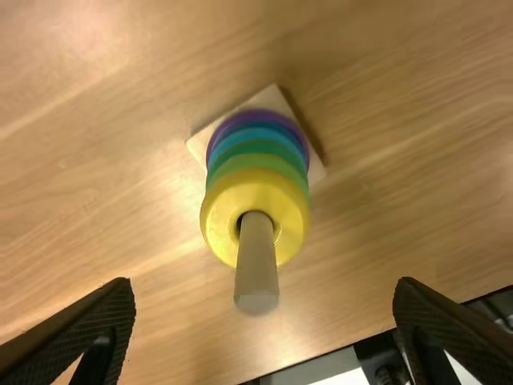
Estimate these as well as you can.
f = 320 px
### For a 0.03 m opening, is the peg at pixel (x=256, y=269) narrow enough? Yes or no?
Yes

